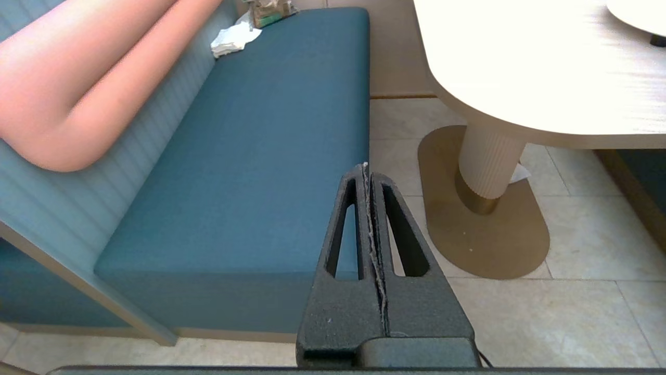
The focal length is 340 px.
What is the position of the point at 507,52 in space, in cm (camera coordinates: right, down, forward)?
(22.5, -18.1, 43.1)

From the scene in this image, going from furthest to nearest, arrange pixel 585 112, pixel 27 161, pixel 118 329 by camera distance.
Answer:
pixel 118 329 → pixel 27 161 → pixel 585 112

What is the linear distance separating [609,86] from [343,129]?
1.553 ft

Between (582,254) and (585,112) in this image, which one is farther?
(582,254)

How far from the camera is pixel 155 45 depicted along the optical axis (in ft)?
2.201

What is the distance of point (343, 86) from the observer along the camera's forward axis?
877mm

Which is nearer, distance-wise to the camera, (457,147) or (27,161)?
(27,161)

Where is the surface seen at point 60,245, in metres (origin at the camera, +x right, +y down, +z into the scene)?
(-0.413, 0.078, 0.519)

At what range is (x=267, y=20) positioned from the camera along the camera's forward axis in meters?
1.226

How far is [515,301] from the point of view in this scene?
961 mm

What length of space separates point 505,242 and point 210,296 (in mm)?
903

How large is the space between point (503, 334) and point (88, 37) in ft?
3.660

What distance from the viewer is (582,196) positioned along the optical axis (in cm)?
118.2

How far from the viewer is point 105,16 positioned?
0.559 meters

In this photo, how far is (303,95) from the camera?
2.843 ft

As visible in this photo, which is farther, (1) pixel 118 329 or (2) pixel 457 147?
(2) pixel 457 147

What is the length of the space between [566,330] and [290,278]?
2.653 ft

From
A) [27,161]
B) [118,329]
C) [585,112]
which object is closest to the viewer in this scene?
[585,112]

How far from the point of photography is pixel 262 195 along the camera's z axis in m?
0.644

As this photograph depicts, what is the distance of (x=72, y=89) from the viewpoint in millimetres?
496

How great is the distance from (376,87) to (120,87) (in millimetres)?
1246

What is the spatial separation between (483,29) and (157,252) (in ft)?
2.029

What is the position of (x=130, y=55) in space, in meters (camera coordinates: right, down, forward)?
(-0.369, -0.255, 0.622)
